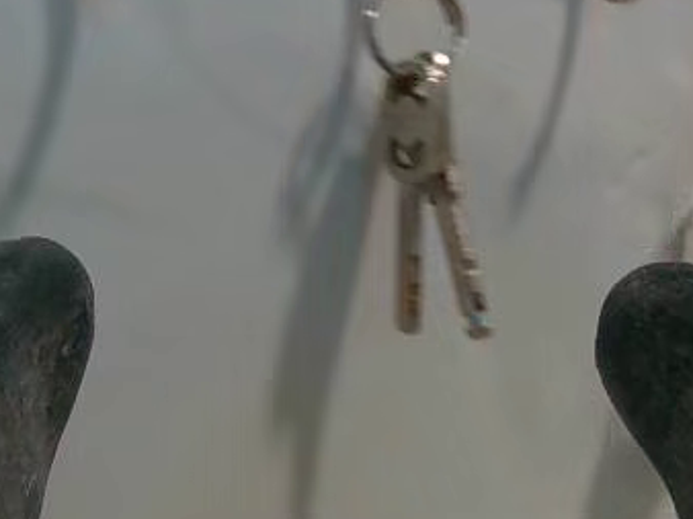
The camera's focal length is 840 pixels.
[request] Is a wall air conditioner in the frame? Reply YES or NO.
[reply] NO
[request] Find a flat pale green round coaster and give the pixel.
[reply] no flat pale green round coaster visible
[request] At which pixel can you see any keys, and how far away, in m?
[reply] (427, 187), 0.174 meters
